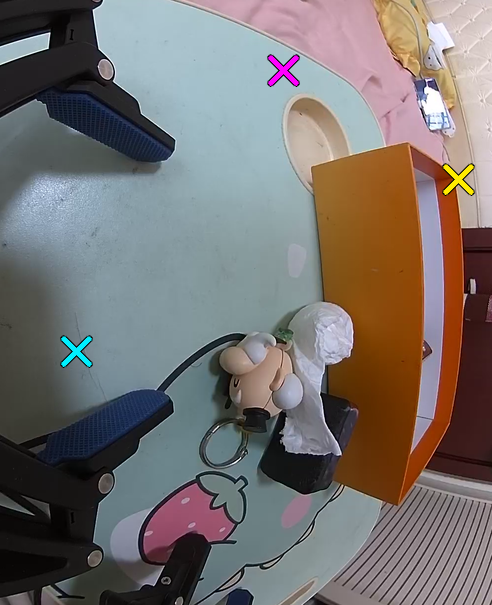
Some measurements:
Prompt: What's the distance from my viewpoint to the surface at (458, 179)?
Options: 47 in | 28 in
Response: 28 in

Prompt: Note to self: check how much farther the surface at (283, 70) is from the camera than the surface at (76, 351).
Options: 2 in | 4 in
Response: 2 in

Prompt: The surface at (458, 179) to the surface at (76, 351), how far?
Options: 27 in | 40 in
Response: 40 in

